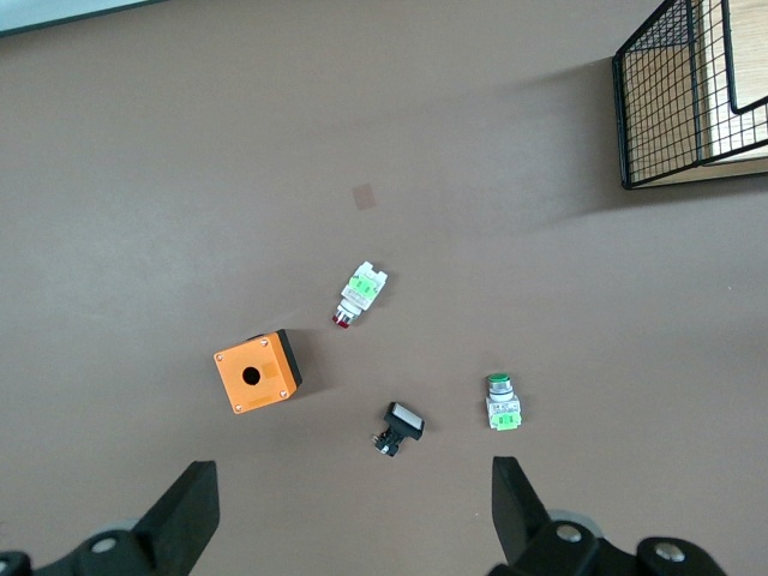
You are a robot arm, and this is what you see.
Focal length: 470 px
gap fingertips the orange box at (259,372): 403 mm.
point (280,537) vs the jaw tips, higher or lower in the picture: Lower.
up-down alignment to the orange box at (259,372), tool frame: 63 mm down.
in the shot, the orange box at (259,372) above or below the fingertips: Above.
